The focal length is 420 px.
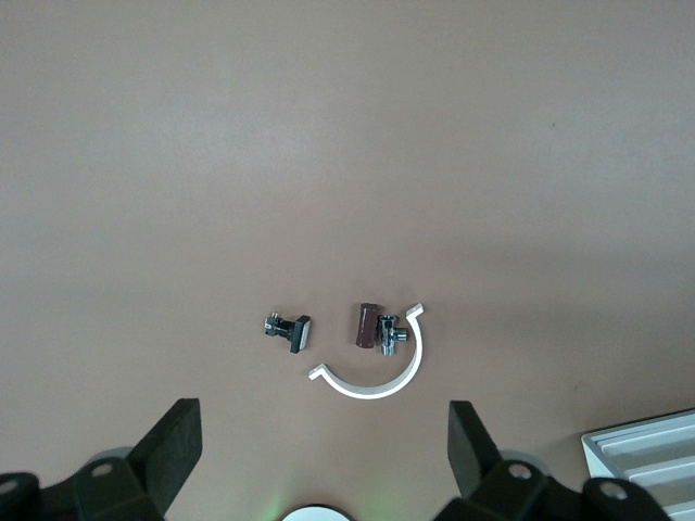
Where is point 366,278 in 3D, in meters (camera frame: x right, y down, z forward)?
(0.023, 0.019, 0.620)

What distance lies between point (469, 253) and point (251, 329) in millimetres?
345

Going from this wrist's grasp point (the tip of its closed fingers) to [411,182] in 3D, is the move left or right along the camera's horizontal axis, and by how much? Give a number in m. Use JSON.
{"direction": "right", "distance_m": 0.095}

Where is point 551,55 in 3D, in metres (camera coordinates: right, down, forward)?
(0.263, -0.275, 0.549)

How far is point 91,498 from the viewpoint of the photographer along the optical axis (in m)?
0.09

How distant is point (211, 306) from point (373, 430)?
1.048ft

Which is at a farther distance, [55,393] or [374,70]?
[55,393]

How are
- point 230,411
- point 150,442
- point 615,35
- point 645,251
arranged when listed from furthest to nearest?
1. point 230,411
2. point 645,251
3. point 615,35
4. point 150,442

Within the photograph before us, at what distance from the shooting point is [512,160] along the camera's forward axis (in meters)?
0.58

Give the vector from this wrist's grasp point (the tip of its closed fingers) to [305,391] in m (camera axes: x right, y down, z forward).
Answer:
(-0.061, 0.136, 0.496)

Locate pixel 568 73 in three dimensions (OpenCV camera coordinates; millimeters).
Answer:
(288, -254, 552)

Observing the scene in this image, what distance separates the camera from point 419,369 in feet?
2.11

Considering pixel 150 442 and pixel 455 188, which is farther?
pixel 455 188

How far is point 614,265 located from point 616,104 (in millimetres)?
219

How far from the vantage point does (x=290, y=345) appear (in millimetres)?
646

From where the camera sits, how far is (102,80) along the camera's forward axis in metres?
0.59

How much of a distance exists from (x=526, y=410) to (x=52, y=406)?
766 millimetres

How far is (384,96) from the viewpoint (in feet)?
1.87

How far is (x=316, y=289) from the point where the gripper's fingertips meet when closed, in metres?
0.47

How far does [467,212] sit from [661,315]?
1.064 ft

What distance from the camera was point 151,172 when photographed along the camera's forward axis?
1.991ft

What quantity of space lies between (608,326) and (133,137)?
0.74m

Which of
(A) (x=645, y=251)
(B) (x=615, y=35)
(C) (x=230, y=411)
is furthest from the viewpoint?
(C) (x=230, y=411)

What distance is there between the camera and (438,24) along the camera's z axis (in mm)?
549

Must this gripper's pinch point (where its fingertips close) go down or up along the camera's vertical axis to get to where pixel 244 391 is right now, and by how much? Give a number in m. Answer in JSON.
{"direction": "down", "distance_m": 0.138}

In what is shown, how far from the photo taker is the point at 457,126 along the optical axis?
57.2 centimetres
